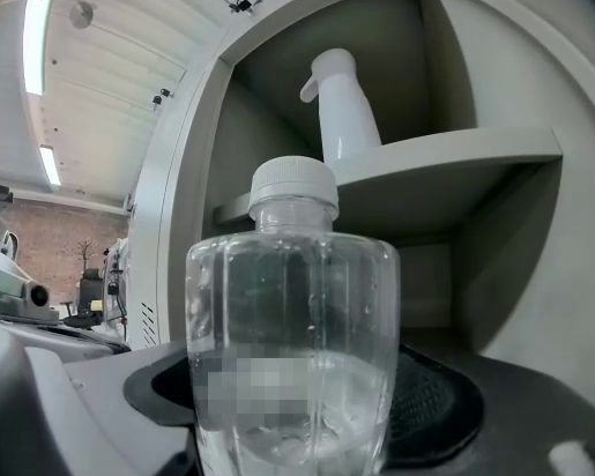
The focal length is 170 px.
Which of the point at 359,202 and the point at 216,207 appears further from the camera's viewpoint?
the point at 216,207

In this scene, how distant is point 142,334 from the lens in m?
0.160

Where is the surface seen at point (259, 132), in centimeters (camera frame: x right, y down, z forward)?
(-5.8, -16.3, 24.5)

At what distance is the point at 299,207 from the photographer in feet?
0.258

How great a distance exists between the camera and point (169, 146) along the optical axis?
6.51 inches

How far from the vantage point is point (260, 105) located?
248 mm

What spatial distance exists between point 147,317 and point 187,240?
0.113m

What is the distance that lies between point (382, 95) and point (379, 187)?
0.262 metres

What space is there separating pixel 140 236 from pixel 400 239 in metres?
0.477

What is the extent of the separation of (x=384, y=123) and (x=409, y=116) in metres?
0.053

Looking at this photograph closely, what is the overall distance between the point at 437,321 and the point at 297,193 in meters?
0.429

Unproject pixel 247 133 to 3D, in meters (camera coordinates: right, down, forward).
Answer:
(-0.070, -0.150, 0.226)

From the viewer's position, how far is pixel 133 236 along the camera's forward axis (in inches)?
9.17

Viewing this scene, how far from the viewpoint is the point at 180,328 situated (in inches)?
4.32

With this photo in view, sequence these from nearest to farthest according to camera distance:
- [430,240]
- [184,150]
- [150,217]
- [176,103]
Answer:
1. [184,150]
2. [150,217]
3. [176,103]
4. [430,240]

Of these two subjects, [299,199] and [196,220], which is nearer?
[299,199]

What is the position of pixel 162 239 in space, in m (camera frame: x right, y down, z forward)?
(-0.112, 0.000, 0.124)

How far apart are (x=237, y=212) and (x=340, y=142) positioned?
108 millimetres

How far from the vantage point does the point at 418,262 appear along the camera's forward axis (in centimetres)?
34.0

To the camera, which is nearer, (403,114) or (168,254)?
(168,254)

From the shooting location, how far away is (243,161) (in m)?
0.217

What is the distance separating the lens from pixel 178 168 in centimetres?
12.7

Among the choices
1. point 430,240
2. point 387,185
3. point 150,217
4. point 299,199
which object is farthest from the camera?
point 430,240
